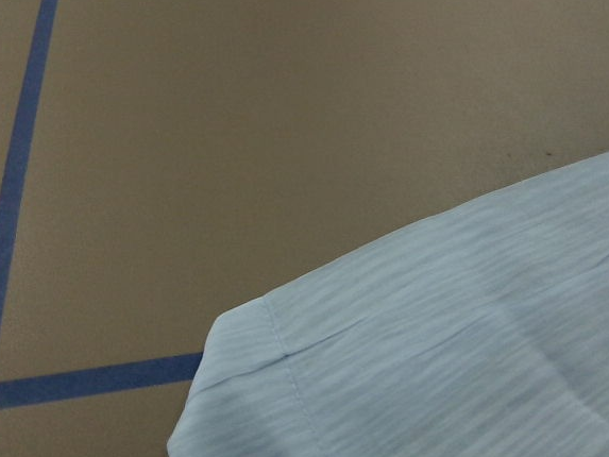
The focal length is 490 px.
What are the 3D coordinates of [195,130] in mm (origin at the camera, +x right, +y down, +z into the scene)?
(-55, -49, 247)

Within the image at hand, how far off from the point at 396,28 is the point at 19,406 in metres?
0.271

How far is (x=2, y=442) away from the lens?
0.167 metres

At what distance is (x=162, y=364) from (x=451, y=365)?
10.7 cm

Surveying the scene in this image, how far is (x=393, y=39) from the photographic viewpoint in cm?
29.2

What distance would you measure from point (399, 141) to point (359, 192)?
0.039m

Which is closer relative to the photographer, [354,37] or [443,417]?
[443,417]

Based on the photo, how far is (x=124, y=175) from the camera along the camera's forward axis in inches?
9.07

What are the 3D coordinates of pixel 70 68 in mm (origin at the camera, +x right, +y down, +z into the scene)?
(-127, -87, 269)

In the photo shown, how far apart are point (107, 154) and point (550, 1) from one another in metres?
0.290

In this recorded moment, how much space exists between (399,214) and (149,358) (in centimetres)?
12.1

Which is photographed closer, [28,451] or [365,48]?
[28,451]

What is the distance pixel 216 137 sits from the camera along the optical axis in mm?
245

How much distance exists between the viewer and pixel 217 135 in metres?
0.246

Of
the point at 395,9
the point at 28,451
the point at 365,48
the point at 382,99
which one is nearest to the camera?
the point at 28,451

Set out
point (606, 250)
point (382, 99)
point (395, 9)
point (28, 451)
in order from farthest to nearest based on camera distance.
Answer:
point (395, 9)
point (382, 99)
point (606, 250)
point (28, 451)

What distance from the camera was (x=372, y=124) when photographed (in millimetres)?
254

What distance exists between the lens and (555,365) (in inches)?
7.32

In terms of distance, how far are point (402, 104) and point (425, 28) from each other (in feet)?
0.231

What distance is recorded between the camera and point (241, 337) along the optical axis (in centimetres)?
18.7

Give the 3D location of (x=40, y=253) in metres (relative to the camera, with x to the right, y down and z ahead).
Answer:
(-0.110, 0.010, 0.207)

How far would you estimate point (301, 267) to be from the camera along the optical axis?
0.208m

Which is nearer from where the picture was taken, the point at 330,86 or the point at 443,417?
the point at 443,417
